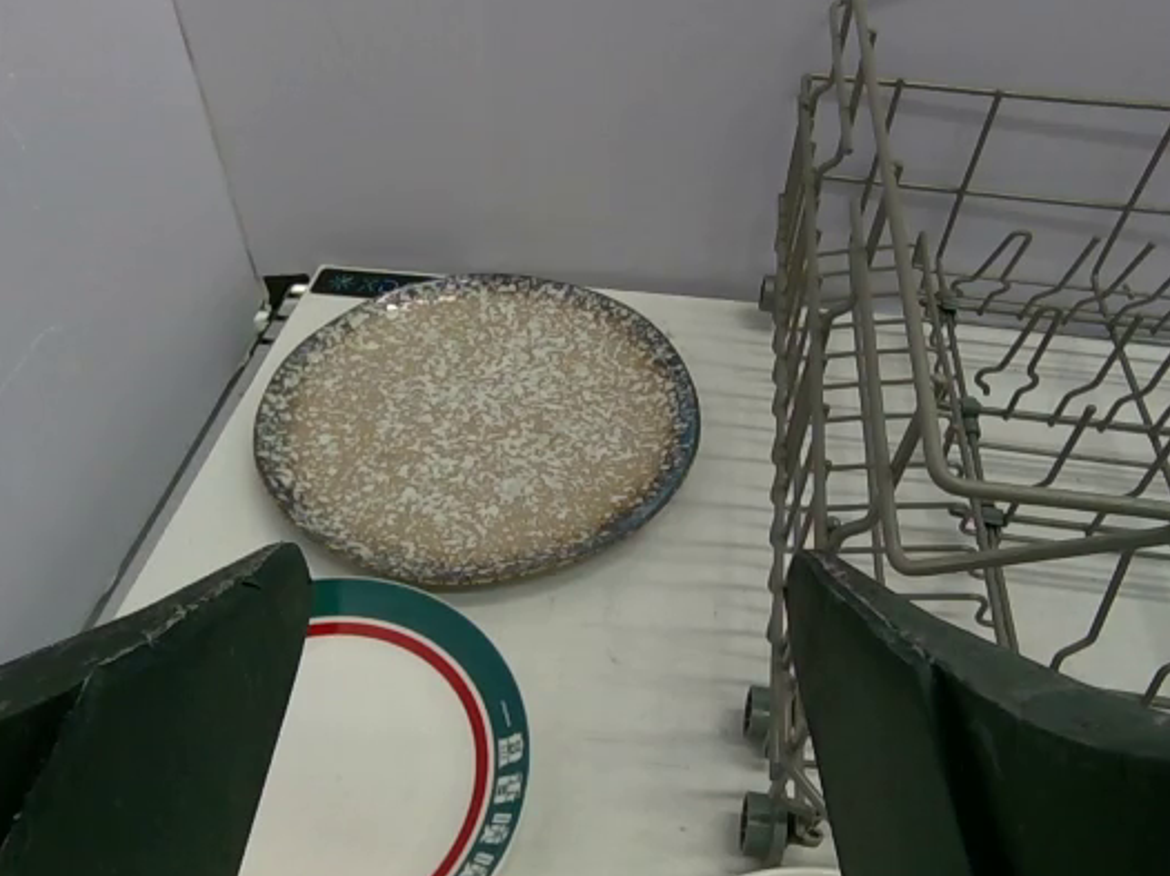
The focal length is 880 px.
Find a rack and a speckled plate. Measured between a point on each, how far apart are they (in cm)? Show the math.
Rack: at (1033, 372), depth ~ 56.5 cm
Speckled plate: at (481, 427), depth ~ 55.0 cm
Gap across the image ~ 35.9 cm
Depth gap = 56.5 - 55.0 = 1.5 cm
Total distance = sqrt(gap across the image**2 + depth gap**2) = sqrt(35.9**2 + 1.5**2) = 35.9 cm
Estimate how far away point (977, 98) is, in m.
0.542
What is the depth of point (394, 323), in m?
0.619
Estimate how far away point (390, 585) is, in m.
0.454
